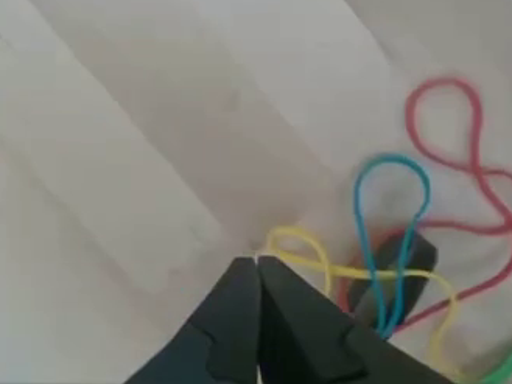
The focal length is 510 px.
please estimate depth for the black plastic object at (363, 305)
209 mm
